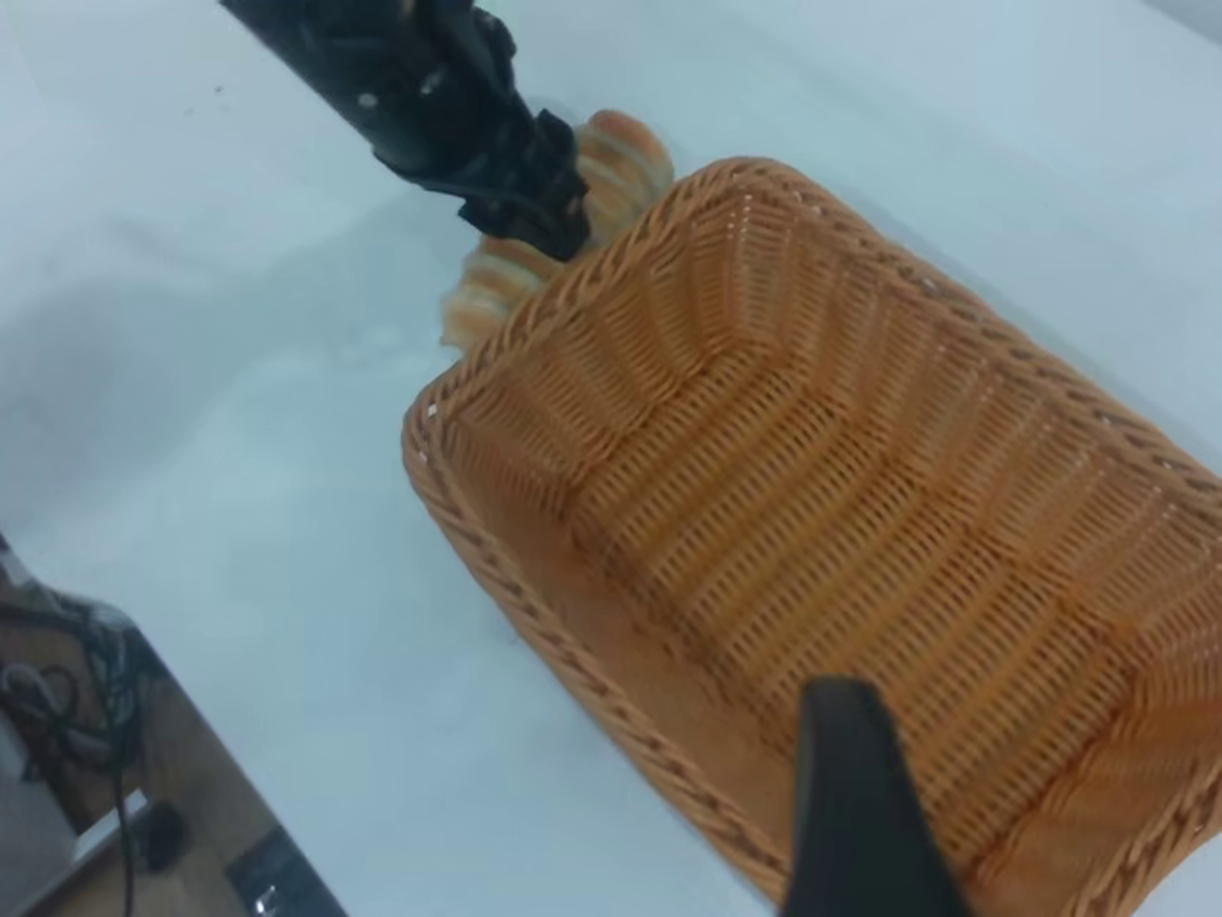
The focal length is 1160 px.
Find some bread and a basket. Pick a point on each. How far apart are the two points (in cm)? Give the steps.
Bread: pixel (615, 151), depth: about 49.9 cm
Basket: pixel (802, 518), depth: about 48.2 cm
Gap across the image: about 17.5 cm
Depth gap = 49.9 - 48.2 = 1.7 cm
Straight-line distance = sqrt(gap across the image^2 + depth gap^2) = sqrt(17.5^2 + 1.7^2) = 17.6 cm
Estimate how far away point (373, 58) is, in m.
0.37
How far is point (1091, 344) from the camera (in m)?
0.51
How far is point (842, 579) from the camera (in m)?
0.47
